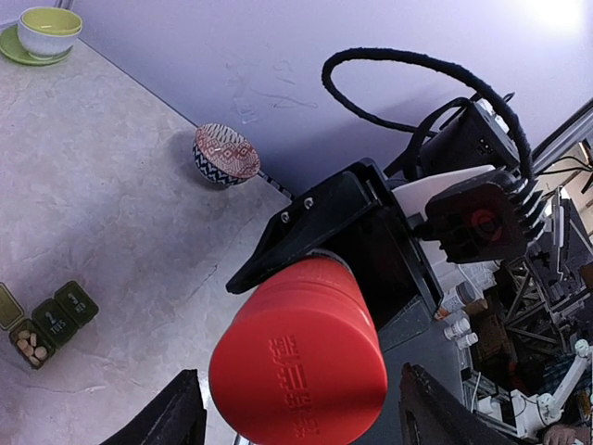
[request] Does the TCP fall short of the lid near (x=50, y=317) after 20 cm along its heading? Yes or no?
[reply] no
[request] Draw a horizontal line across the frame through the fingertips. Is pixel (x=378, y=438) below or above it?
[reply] below
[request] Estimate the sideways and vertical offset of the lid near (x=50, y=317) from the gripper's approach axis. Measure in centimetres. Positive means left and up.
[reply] [+21.5, -8.3]
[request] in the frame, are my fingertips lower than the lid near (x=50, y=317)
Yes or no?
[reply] yes
